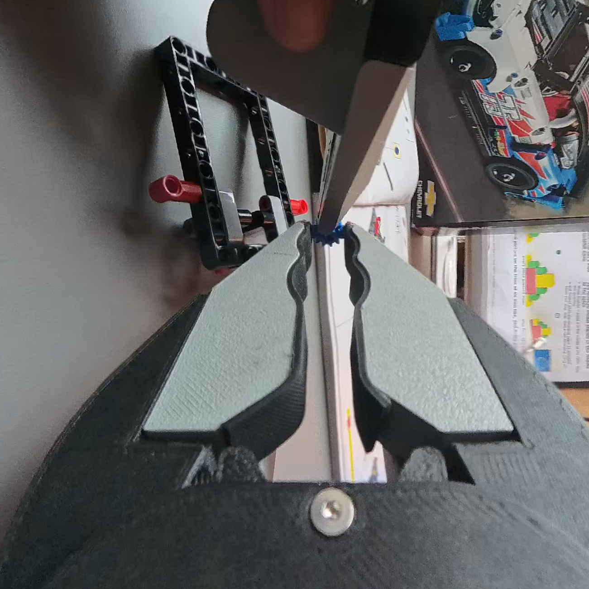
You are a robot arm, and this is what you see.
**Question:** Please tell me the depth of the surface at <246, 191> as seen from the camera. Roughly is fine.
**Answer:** It's roughly 7 in from the lens.

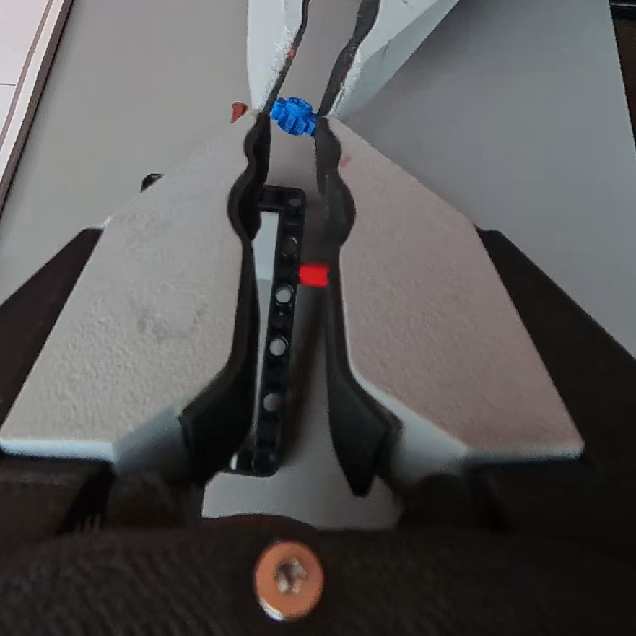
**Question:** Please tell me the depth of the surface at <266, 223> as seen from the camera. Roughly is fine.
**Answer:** It's roughly 8 in from the lens.

